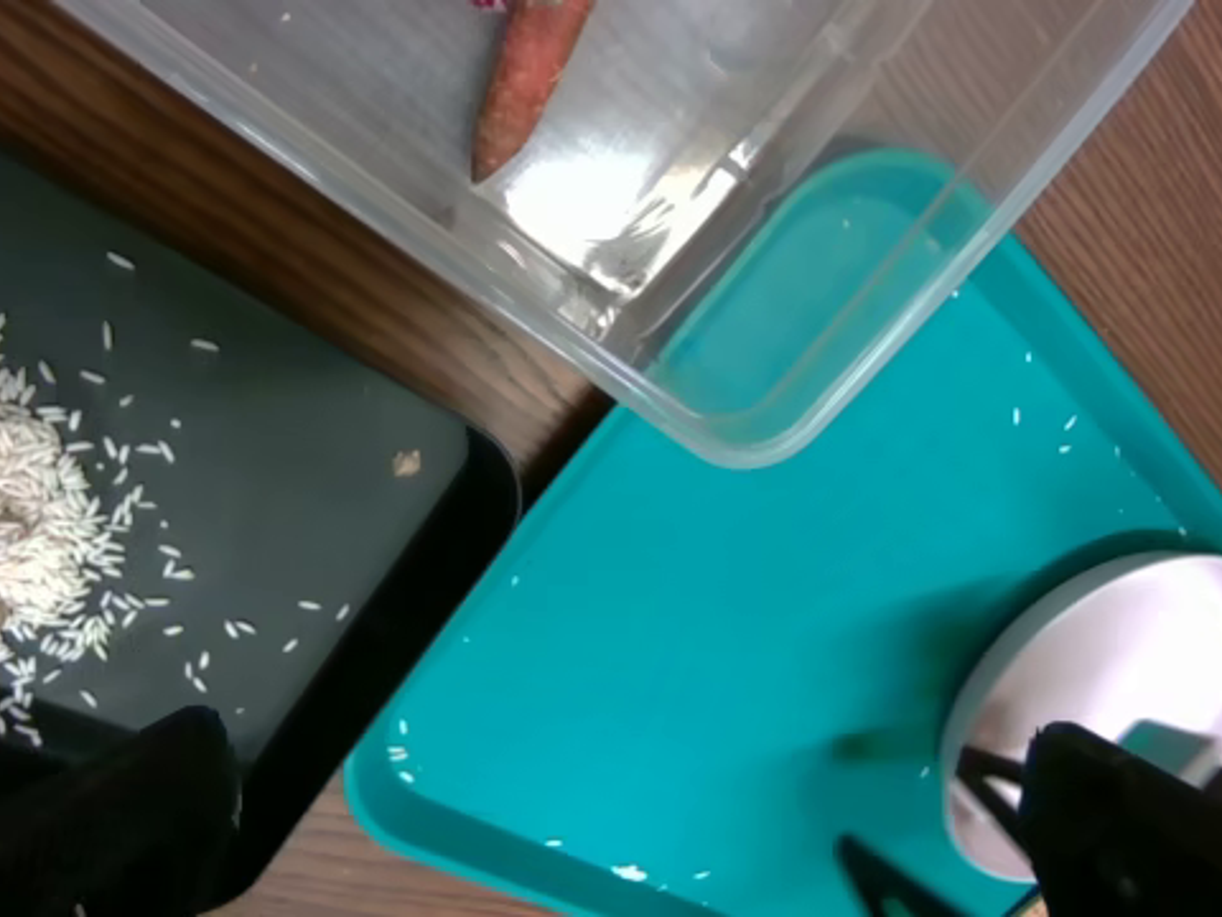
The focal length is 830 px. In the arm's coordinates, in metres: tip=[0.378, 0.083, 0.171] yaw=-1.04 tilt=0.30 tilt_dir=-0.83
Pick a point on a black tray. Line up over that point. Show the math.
Black tray: at (304, 523)
Going straight down, the gripper lands at: (461, 357)
Offset right in the image ≈ -0.052 m
Offset up in the image ≈ -0.049 m
Image right, in the arm's axes = (cos(yaw), sin(yaw)) = (cos(-1.04), sin(-1.04)) = (0.506, -0.862)
Image up, in the arm's axes = (-sin(yaw), cos(yaw)) = (0.862, 0.506)
Move = offset right × image right + offset up × image up = -0.052 × (0.506, -0.862) + (-0.049) × (0.862, 0.506) = (-0.069, 0.020) m
Target = tip + move = (0.378, 0.083) + (-0.069, 0.020) = (0.309, 0.103) m
Distance to move = √((-0.069)² + 0.020²) = 0.072 m
Lined up to begin with (within 0.02 m)? 0.072 ≥ 0.02, so no
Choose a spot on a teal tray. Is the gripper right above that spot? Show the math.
Teal tray: at (721, 622)
Going straight down, the gripper lands at: (461, 357)
Offset right in the image ≈ 0.091 m
Offset up in the image ≈ -0.111 m
Image right, in the arm's axes = (cos(yaw), sin(yaw)) = (cos(-1.04), sin(-1.04)) = (0.506, -0.862)
Image up, in the arm's axes = (-sin(yaw), cos(yaw)) = (0.862, 0.506)
Move = offset right × image right + offset up × image up = 0.091 × (0.506, -0.862) + (-0.111) × (0.862, 0.506) = (-0.050, -0.135) m
Target = tip + move = (0.378, 0.083) + (-0.050, -0.135) = (0.328, -0.052) m
Distance to move = √((-0.050)² + (-0.135)²) = 0.144 m
Lined up (within 0.02 m)? 0.144 ≥ 0.02, so no
